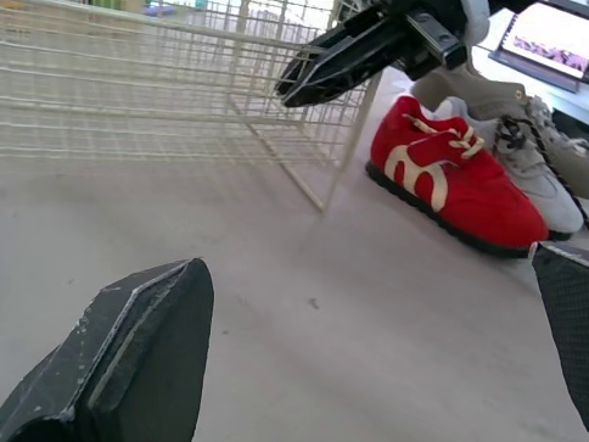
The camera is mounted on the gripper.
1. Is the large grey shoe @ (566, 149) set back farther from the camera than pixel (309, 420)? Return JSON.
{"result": true}
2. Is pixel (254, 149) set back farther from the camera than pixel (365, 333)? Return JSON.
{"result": true}
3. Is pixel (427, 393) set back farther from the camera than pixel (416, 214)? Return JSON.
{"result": false}
